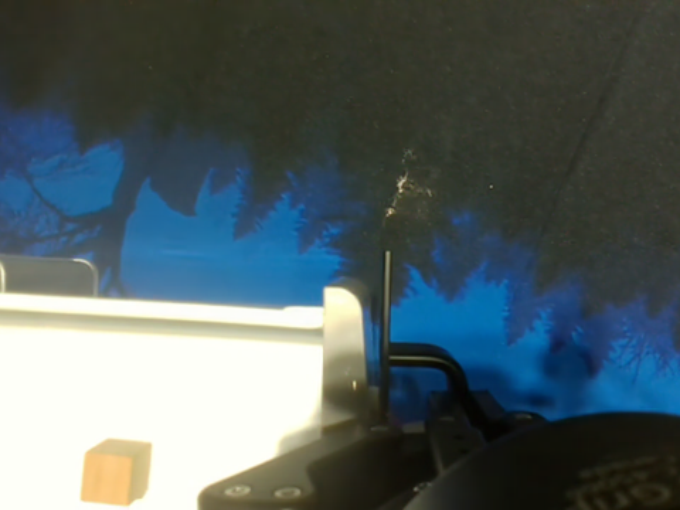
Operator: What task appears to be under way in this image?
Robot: Possibly manipulating a small block
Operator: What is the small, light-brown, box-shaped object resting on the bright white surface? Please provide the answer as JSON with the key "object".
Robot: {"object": "wooden block"}
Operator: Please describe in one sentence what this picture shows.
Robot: A wrist or gripper camera looks down past dark gripper parts at a bright white surface holding a small light-brown block, beside a dark and blue surface printed with silhouettes of trees.
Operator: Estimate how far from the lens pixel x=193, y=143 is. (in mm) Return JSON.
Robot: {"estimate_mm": 384}
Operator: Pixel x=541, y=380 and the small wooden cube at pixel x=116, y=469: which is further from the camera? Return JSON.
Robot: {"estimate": "pixel x=541, y=380"}
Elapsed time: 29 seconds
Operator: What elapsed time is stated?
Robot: 29 seconds
